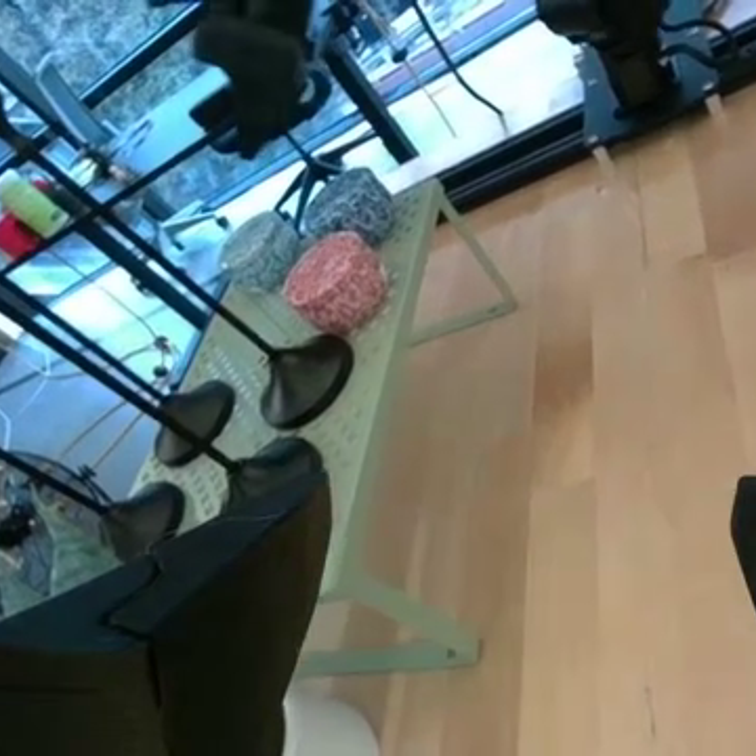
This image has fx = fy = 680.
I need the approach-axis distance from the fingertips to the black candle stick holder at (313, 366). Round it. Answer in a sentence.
Moving straight along its axis, the tool tip reaches the level of the black candle stick holder at (313, 366) after 11 in.
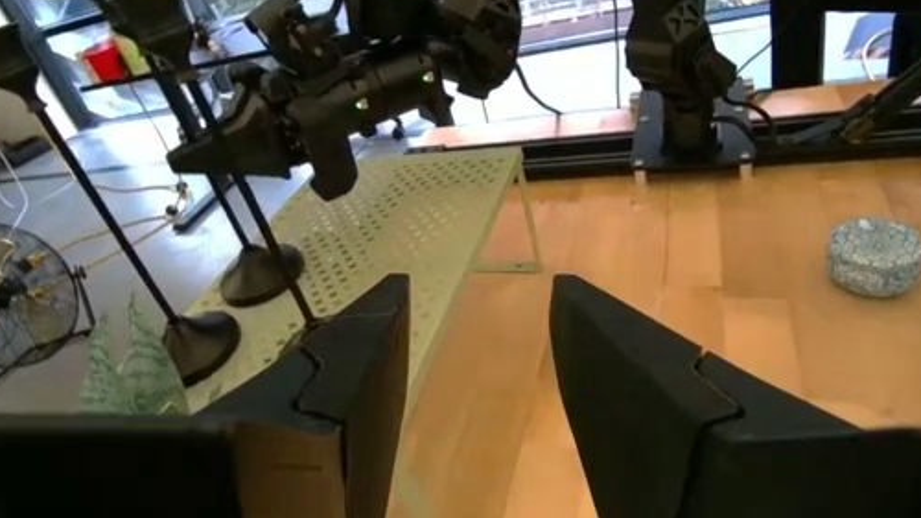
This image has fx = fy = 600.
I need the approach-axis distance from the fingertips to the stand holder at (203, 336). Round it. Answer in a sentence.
Moving straight along its axis, the tool tip reaches the level of the stand holder at (203, 336) after 10 in.
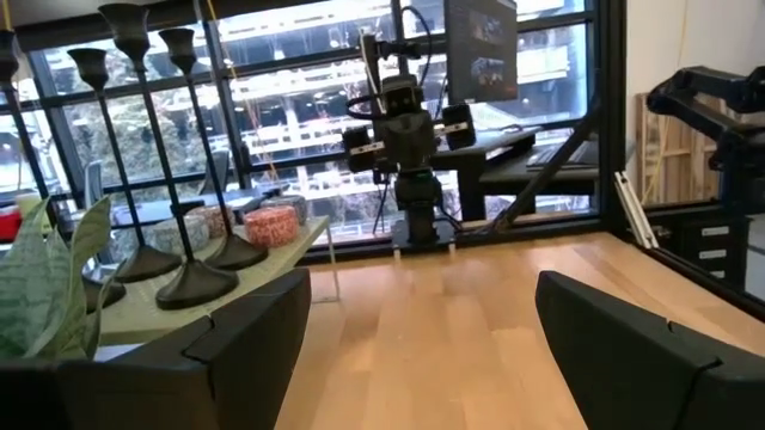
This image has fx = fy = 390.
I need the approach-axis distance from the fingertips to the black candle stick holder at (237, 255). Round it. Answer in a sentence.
Moving straight along its axis, the tool tip reaches the level of the black candle stick holder at (237, 255) after 11 in.
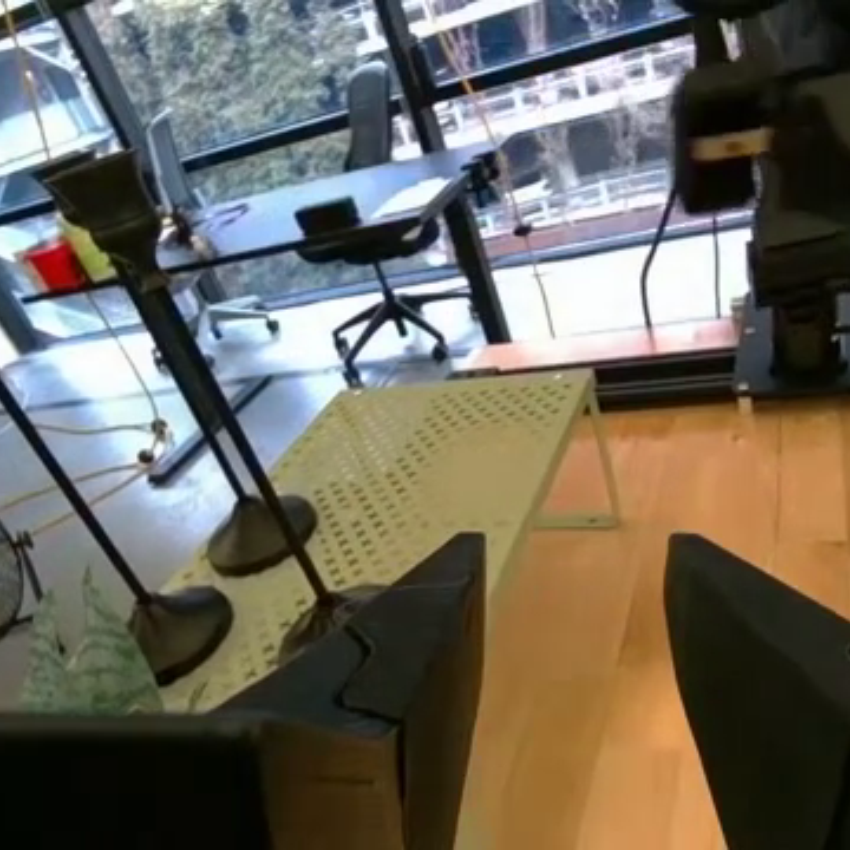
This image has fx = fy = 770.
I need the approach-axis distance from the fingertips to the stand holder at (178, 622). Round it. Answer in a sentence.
Moving straight along its axis, the tool tip reaches the level of the stand holder at (178, 622) after 10 in.
